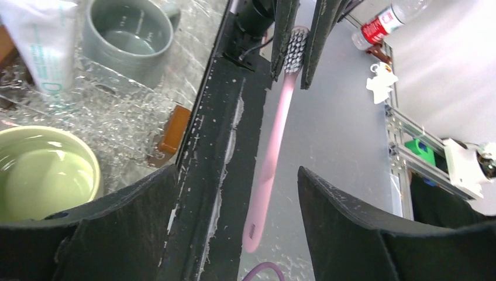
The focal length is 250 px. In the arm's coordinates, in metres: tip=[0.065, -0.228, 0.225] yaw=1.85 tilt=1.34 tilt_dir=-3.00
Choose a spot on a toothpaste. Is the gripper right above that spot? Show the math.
Toothpaste: at (38, 20)
Where the gripper would land: (157, 214)
Error right in the image ≈ -0.133 m
Error up in the image ≈ 0.109 m
Image right, in the arm's axes = (cos(yaw), sin(yaw)) = (cos(1.85), sin(1.85)) = (-0.276, 0.961)
Image up, in the arm's axes = (-sin(yaw), cos(yaw)) = (-0.961, -0.276)
Move = error right * image right + error up * image up = -0.133 * (-0.276, 0.961) + 0.109 * (-0.961, -0.276) = (-0.068, -0.158) m
Target = tip + move = (0.065, -0.228) + (-0.068, -0.158) = (-0.003, -0.386) m
Length of the move = sqrt((-0.068)^2 + (-0.158)^2) = 0.172 m
Lined up (within 0.02 m)? 0.172 >= 0.02, so no
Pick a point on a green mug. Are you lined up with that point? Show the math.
Green mug: at (50, 181)
Where the gripper would land: (157, 214)
Error right in the image ≈ -0.118 m
Error up in the image ≈ 0.022 m
Image right, in the arm's axes = (cos(yaw), sin(yaw)) = (cos(1.85), sin(1.85)) = (-0.276, 0.961)
Image up, in the arm's axes = (-sin(yaw), cos(yaw)) = (-0.961, -0.276)
Move = error right * image right + error up * image up = -0.118 * (-0.276, 0.961) + 0.022 * (-0.961, -0.276) = (0.011, -0.119) m
Target = tip + move = (0.065, -0.228) + (0.011, -0.119) = (0.076, -0.347) m
Length of the move = sqrt(0.011^2 + (-0.119)^2) = 0.120 m
Lined up (within 0.02 m)? 0.120 >= 0.02, so no
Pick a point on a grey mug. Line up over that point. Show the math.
Grey mug: at (130, 26)
Where the gripper would land: (157, 214)
Error right in the image ≈ -0.082 m
Error up in the image ≈ 0.243 m
Image right, in the arm's axes = (cos(yaw), sin(yaw)) = (cos(1.85), sin(1.85)) = (-0.276, 0.961)
Image up, in the arm's axes = (-sin(yaw), cos(yaw)) = (-0.961, -0.276)
Move = error right * image right + error up * image up = -0.082 * (-0.276, 0.961) + 0.243 * (-0.961, -0.276) = (-0.211, -0.146) m
Target = tip + move = (0.065, -0.228) + (-0.211, -0.146) = (-0.146, -0.374) m
Length of the move = sqrt((-0.211)^2 + (-0.146)^2) = 0.257 m
Lined up before moving (within 0.02 m)? 0.257 >= 0.02, so no
